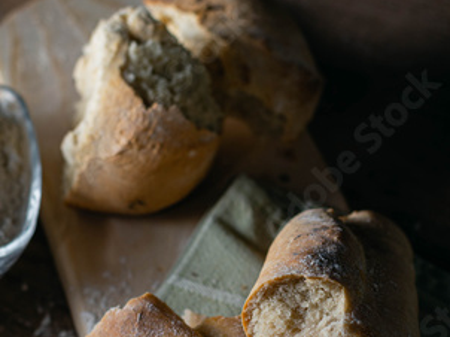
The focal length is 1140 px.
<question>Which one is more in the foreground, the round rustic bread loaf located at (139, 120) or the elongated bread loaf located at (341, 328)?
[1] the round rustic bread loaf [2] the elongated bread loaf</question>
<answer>2</answer>
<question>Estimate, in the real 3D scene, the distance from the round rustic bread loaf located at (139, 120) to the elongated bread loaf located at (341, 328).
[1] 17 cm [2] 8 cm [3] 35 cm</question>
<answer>1</answer>
